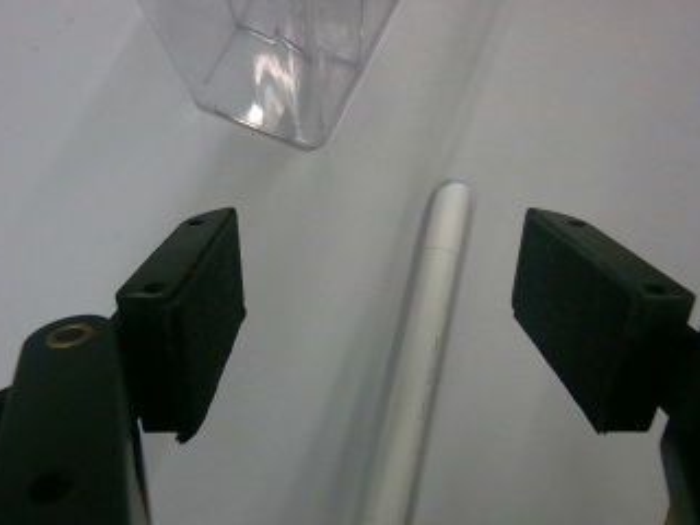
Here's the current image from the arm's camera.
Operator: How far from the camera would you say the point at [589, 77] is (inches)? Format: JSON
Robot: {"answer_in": 7.7}
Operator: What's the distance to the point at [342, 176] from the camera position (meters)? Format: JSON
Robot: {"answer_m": 0.189}
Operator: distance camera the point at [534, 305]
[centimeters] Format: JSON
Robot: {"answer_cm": 10.0}
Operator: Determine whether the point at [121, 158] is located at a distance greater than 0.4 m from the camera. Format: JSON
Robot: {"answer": false}
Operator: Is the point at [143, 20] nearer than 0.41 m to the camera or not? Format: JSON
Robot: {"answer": true}
